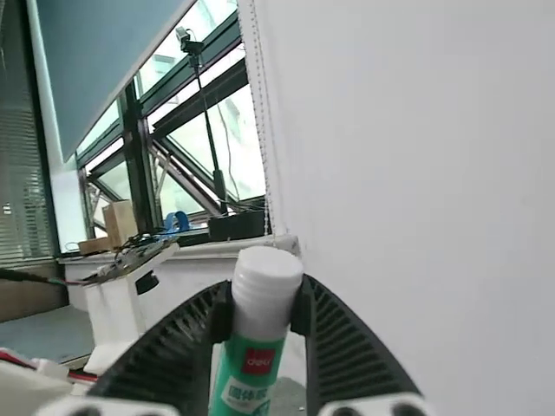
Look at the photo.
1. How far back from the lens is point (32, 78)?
2.30 m.
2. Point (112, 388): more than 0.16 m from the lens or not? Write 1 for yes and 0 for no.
0
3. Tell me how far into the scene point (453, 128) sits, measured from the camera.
0.43 m.
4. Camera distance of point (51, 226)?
2.19 m.
